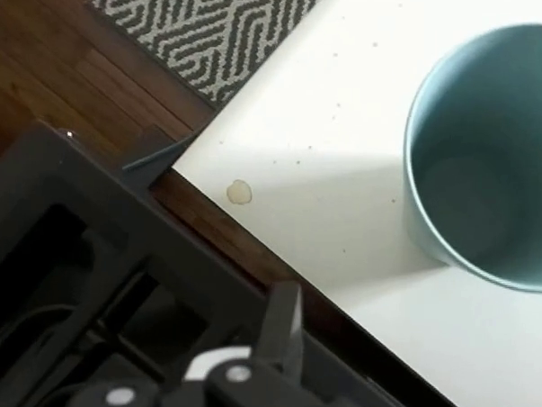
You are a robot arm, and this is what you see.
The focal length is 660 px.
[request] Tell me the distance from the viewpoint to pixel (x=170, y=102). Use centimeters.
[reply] approx. 136.1 cm
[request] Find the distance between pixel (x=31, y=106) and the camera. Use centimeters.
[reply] approx. 138.2 cm
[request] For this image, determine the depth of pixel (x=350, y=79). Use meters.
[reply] approx. 0.360 m
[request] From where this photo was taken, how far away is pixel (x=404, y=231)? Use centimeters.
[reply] approx. 34.2 cm
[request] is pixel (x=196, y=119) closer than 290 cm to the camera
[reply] yes
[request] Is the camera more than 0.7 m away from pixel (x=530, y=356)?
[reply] no
